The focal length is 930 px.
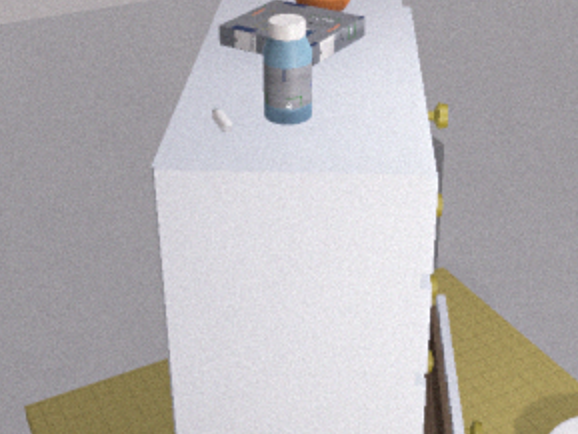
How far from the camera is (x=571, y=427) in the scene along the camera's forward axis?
1.194 meters

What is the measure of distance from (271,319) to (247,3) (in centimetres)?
44.3

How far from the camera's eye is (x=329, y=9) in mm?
1010

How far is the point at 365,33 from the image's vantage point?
98.1 centimetres

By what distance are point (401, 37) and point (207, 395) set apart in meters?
0.417

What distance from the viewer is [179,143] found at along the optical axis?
77.3cm

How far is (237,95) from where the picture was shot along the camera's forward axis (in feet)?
2.805

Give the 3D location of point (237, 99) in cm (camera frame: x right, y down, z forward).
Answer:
(-4.7, -10.8, 84.7)

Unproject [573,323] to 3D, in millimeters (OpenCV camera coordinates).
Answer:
(810, 298, 2709)

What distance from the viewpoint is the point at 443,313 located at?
1.290 m

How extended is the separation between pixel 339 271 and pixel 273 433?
0.185m

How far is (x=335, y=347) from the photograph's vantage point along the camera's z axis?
810mm

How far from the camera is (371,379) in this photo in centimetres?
82.5
